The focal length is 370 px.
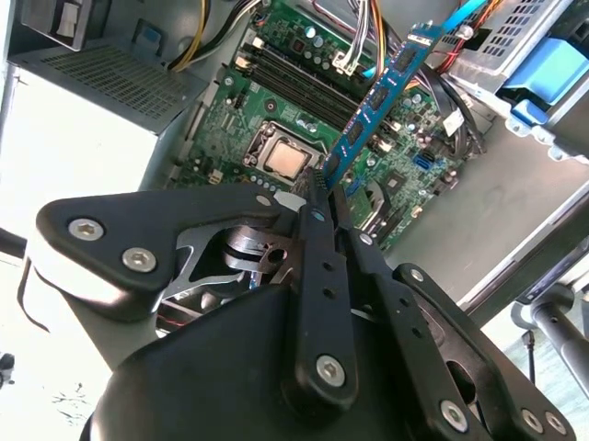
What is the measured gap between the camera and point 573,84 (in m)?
0.191

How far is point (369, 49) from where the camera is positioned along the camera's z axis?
0.298 m

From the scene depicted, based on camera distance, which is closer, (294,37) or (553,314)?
(294,37)

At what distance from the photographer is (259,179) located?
0.373 meters

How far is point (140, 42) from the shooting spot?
0.319m

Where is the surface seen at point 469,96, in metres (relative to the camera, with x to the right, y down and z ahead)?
(0.141, -0.098, 0.290)

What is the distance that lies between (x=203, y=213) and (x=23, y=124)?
6.91 inches

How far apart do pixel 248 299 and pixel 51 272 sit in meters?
0.041

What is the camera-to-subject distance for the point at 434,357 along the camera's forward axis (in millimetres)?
81

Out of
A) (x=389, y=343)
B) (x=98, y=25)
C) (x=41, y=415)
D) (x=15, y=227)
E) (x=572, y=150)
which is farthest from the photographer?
(x=41, y=415)

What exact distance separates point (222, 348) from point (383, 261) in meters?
0.071

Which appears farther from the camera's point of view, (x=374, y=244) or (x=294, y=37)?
(x=294, y=37)

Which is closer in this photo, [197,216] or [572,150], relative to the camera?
[197,216]

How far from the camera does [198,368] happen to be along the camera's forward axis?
0.063m

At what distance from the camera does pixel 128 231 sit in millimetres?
80

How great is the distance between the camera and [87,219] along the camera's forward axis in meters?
0.078

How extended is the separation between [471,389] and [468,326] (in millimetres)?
18

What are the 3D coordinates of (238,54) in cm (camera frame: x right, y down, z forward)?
(-4.6, -13.7, 30.6)

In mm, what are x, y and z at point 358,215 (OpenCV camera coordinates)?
(59, -2, 333)

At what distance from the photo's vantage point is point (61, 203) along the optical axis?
0.255 ft

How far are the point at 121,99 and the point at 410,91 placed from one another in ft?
0.792

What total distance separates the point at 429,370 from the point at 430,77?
0.246m

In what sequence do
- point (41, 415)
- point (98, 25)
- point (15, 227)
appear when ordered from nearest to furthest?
point (15, 227)
point (98, 25)
point (41, 415)
